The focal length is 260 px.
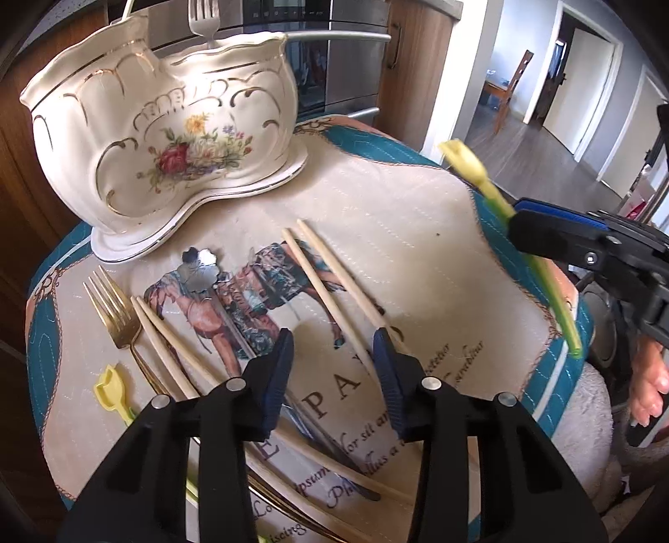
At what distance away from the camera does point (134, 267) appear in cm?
14.3

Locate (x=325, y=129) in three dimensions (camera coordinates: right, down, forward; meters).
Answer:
(-0.005, -0.154, 0.243)

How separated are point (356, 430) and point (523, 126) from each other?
3.43 meters

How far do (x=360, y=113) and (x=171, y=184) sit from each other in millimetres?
552

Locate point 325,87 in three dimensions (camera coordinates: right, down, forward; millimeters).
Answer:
(-13, -405, 451)

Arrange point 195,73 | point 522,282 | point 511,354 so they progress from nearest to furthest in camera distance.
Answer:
1. point 195,73
2. point 511,354
3. point 522,282

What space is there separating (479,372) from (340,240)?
117 millimetres

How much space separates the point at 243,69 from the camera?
0.310 ft

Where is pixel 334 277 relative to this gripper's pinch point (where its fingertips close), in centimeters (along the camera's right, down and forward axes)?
(0.2, -3.3, 1.9)

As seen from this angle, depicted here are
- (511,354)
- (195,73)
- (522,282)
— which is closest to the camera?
(195,73)

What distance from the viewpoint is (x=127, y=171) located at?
0.09 metres

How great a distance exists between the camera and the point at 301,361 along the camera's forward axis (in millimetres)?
122

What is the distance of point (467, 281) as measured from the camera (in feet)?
0.49

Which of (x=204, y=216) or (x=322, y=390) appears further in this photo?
(x=204, y=216)

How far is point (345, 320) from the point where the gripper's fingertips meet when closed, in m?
0.01

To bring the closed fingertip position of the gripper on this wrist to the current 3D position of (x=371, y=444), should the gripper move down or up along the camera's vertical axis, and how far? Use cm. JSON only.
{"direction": "down", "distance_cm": 4.6}

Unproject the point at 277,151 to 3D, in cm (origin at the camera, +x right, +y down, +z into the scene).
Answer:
(-3.5, -8.1, 15.3)

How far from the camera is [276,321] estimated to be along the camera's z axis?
13.3cm

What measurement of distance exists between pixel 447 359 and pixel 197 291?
14.8 cm

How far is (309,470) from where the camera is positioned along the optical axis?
0.09 m

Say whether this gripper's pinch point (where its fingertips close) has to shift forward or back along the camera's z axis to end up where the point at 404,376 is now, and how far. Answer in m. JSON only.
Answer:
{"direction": "back", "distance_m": 0.048}

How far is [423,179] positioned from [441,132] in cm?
95.7

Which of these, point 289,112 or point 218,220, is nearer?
point 289,112

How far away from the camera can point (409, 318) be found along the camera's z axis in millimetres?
137

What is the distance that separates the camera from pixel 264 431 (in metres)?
0.06

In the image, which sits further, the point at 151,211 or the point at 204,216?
the point at 204,216

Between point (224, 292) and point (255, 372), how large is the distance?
0.07 m
